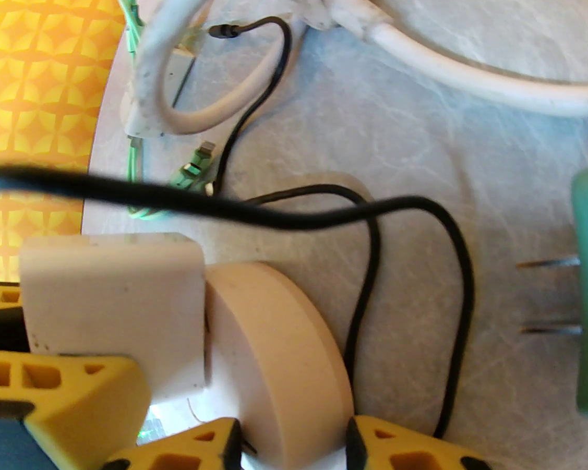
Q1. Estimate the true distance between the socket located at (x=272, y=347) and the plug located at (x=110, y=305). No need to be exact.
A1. 42 mm

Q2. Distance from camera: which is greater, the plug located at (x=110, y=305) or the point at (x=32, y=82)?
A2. The point at (x=32, y=82)

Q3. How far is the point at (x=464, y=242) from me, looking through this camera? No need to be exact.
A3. 76 mm

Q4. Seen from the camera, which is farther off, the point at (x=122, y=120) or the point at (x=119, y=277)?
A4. The point at (x=122, y=120)

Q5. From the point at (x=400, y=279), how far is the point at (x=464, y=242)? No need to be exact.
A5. 21 mm

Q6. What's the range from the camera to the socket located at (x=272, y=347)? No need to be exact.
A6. 85 mm

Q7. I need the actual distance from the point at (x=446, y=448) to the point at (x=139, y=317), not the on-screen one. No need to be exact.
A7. 83 mm

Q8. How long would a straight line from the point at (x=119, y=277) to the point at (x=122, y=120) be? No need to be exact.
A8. 164 mm

